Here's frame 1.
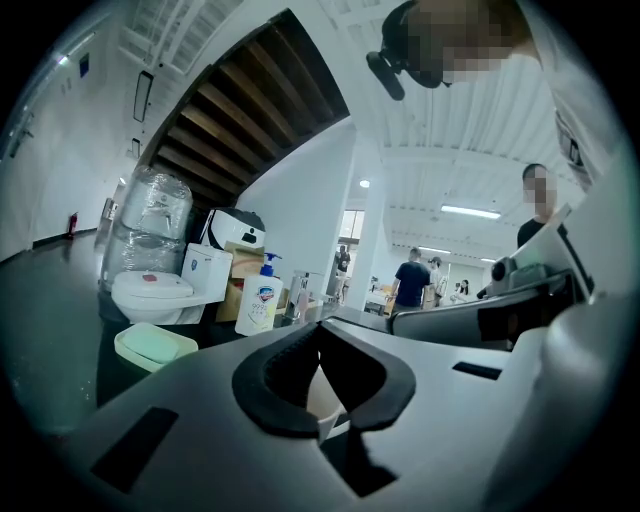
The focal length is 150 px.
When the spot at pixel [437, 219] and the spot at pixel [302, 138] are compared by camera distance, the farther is the spot at pixel [437, 219].
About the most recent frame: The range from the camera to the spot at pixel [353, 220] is 4.05 m.
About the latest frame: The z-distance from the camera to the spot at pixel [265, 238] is 1.61 m.
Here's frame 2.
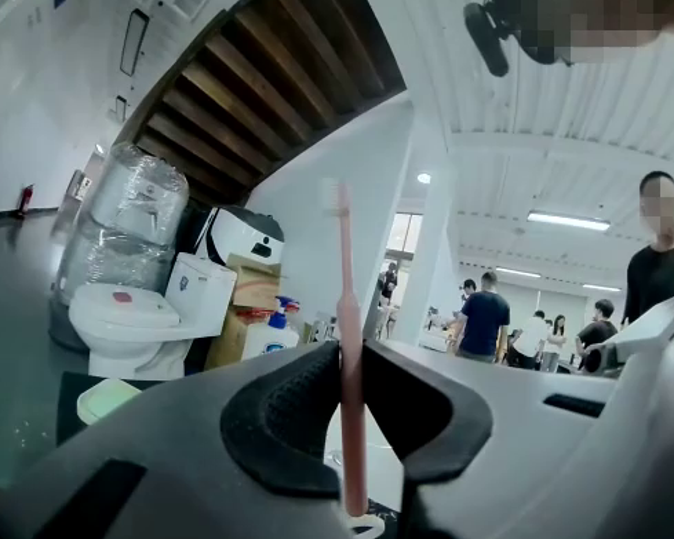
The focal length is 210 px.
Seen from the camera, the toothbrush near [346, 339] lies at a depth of 0.10 m.
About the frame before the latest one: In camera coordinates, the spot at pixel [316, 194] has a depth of 1.46 m.
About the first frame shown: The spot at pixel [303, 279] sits 0.53 m from the camera.
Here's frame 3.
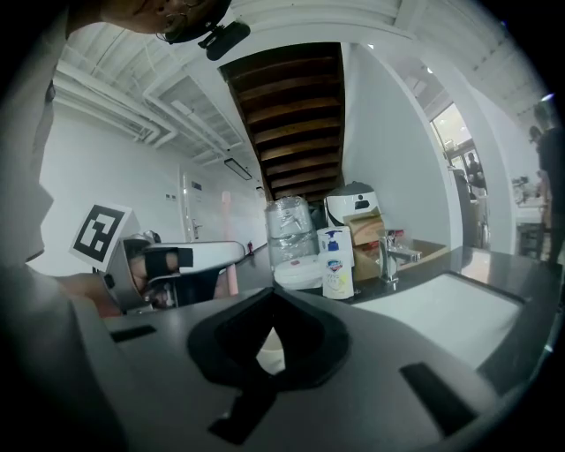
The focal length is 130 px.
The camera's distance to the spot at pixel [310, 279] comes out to 0.94 m.
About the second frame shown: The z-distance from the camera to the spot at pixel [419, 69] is 1.01 m.
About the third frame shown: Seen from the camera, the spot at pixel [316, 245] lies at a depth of 1.41 m.
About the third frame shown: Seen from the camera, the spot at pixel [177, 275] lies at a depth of 0.11 m.
